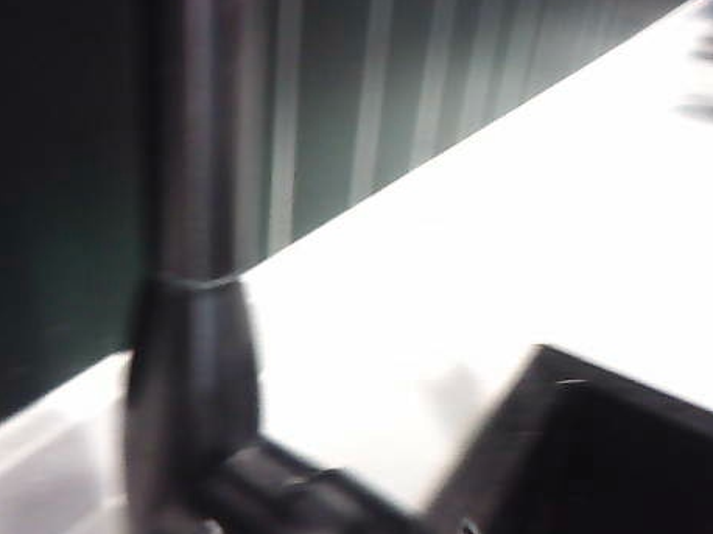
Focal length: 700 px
the point at (326,165) depth (from camera) = 37 centimeters
the point at (326,165) to the point at (201,221) dist = 21 centimeters
distance camera to the point at (581,120) = 74 centimeters
